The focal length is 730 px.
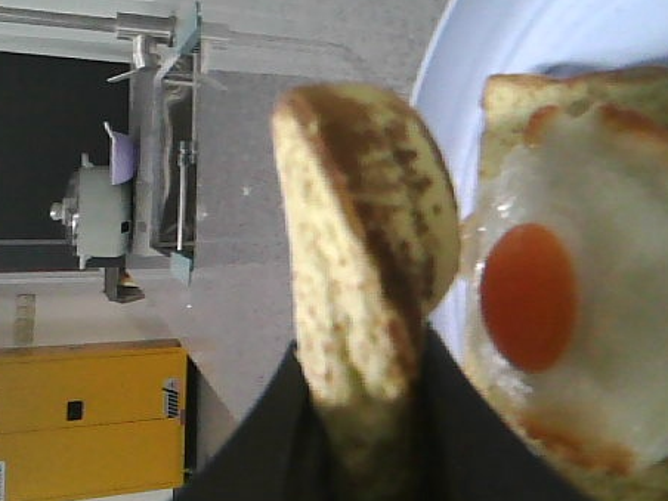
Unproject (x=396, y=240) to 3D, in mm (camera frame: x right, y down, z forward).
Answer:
(8, -1, 94)

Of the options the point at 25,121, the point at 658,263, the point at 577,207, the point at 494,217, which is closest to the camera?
the point at 658,263

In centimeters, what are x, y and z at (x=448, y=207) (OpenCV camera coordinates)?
(1.7, -0.6, 10.5)

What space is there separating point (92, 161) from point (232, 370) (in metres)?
1.24

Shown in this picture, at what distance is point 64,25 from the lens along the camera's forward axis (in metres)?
1.09

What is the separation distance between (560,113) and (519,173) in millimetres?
19

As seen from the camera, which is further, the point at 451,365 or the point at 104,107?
the point at 104,107

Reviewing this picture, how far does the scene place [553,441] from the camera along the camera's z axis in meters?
0.18

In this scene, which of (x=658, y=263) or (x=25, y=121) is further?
(x=25, y=121)

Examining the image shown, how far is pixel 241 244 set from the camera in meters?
0.62

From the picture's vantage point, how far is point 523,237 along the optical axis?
0.19 metres

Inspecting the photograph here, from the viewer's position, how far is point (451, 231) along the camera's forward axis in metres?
0.10

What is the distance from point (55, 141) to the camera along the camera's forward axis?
1692 mm

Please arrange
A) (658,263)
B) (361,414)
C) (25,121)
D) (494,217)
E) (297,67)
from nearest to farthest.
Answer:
(361,414) → (658,263) → (494,217) → (297,67) → (25,121)

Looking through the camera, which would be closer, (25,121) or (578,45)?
(578,45)

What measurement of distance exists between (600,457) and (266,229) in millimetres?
399

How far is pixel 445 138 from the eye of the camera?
0.26 metres

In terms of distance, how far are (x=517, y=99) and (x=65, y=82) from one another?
1.64m

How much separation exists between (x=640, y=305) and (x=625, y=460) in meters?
0.04

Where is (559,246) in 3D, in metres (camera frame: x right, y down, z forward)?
(0.054, -0.001, 0.174)

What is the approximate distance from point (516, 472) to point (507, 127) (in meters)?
0.15

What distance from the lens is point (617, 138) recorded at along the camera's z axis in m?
0.16

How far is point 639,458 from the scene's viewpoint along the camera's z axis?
0.16 m
